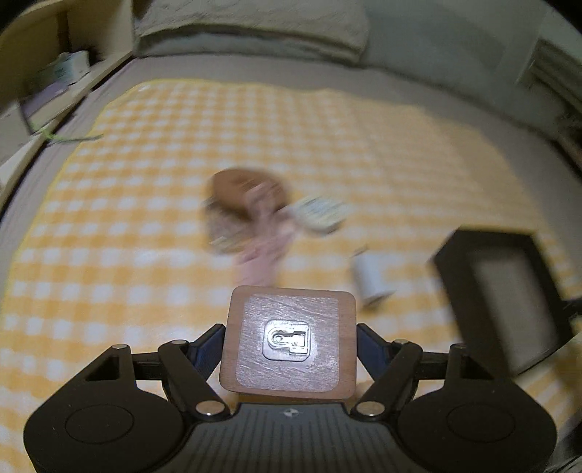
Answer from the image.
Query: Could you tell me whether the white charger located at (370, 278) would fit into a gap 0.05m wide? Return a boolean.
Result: true
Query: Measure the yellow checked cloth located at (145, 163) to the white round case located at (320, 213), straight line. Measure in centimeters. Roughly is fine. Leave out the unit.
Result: 25
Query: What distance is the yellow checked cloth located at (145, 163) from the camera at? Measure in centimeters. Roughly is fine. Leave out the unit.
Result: 32
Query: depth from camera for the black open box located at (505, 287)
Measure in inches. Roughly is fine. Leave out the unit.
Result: 12
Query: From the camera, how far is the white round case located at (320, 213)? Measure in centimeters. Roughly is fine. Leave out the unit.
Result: 31
